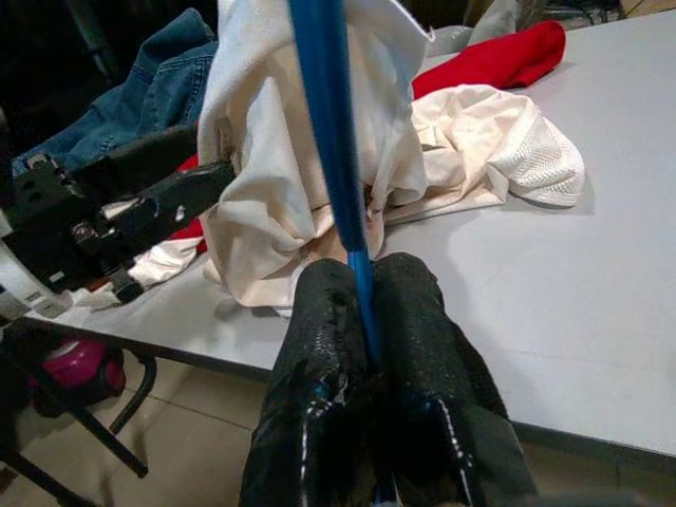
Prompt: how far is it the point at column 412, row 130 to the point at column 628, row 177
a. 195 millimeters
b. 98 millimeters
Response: a. 195 millimeters

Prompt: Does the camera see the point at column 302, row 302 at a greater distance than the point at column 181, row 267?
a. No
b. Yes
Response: a. No

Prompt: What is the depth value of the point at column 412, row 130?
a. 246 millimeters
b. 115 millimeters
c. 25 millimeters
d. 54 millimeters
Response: a. 246 millimeters

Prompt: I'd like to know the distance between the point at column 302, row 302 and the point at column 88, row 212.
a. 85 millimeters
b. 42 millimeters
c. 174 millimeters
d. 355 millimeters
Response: c. 174 millimeters

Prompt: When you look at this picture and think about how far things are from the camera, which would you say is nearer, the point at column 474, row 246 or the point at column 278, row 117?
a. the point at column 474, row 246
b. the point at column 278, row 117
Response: b. the point at column 278, row 117

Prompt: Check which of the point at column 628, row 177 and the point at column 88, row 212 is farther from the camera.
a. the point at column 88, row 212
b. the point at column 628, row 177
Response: b. the point at column 628, row 177

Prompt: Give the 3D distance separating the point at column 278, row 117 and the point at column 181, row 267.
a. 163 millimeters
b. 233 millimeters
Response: b. 233 millimeters

